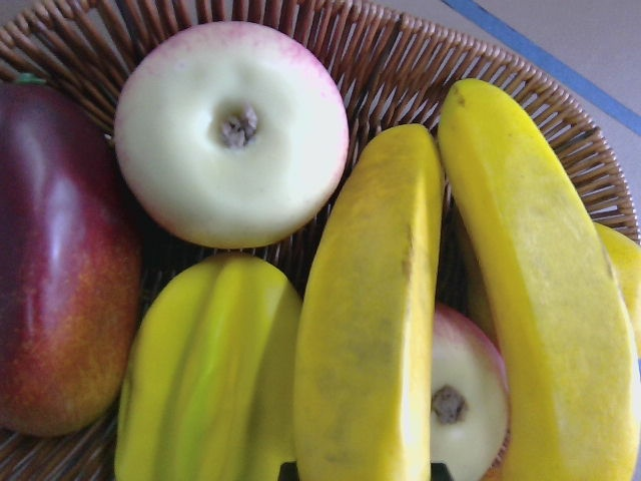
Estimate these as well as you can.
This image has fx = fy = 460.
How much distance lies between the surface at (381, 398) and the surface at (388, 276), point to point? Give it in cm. ~3.4 cm
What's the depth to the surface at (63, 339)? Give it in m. ~0.139 m
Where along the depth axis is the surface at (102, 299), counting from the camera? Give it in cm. ~14.8 cm
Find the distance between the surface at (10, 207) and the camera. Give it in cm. ~13.3 cm
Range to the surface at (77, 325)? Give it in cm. ~14.1 cm
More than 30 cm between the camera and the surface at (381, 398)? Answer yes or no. no
